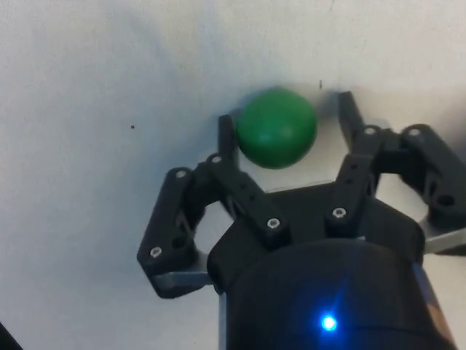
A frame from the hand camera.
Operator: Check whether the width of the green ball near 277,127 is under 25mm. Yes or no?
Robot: No
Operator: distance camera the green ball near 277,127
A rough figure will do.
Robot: Approx. 224mm
